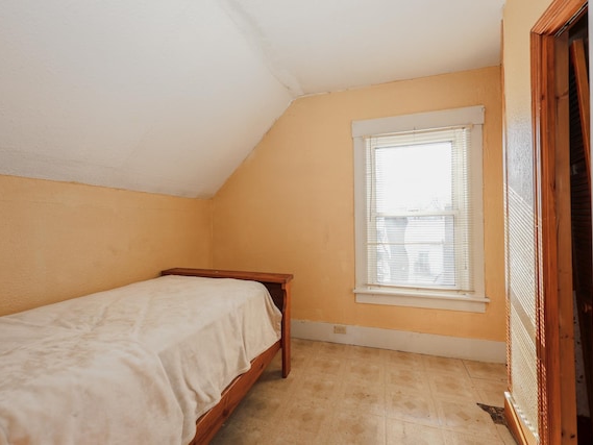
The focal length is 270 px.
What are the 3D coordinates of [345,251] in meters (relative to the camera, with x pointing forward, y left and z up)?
(2.57, -0.47, -0.28)

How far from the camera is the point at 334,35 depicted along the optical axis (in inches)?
72.3

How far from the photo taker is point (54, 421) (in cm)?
68

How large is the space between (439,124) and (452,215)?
2.53ft

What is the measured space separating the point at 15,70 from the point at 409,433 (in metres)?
2.57

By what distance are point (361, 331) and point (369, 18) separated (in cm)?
244

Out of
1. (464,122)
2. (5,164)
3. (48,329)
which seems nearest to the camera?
(48,329)

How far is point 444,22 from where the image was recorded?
1747 mm

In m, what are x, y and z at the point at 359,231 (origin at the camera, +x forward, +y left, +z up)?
(2.51, -0.58, -0.09)

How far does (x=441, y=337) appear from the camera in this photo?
2304mm

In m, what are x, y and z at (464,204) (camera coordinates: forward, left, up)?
(2.25, -1.40, 0.15)

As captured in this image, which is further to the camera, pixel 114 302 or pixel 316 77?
pixel 316 77

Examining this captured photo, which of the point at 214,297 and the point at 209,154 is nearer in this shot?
the point at 214,297

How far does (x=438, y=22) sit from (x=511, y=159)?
102 centimetres

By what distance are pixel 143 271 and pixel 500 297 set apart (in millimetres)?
2949

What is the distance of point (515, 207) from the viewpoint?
1.41 metres

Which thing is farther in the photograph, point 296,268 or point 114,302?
point 296,268

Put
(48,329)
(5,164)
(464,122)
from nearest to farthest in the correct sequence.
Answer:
(48,329), (5,164), (464,122)

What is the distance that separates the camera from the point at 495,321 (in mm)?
2196

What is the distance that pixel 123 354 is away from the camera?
933 mm

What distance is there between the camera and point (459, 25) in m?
1.77

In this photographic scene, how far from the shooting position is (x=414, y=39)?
1.89 m

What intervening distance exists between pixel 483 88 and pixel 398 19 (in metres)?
1.03
